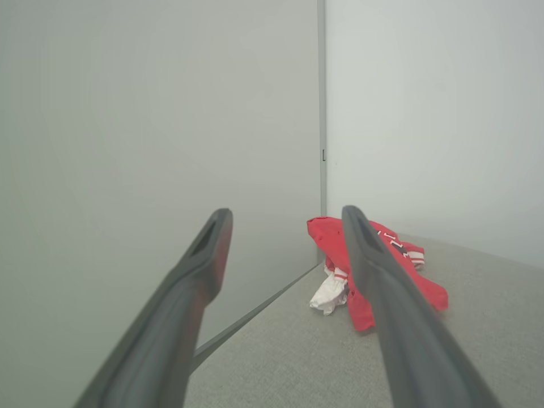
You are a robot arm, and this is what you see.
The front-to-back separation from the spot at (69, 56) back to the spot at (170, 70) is 9.9 centimetres.
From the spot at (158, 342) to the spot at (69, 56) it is 46.3 centimetres.
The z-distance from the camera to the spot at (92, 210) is 44.3 centimetres.
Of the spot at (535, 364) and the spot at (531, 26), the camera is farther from the spot at (531, 26).
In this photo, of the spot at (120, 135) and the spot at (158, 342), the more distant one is the spot at (120, 135).
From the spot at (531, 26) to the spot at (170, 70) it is 66.1 centimetres.
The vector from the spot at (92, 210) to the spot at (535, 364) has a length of 58.9 centimetres.
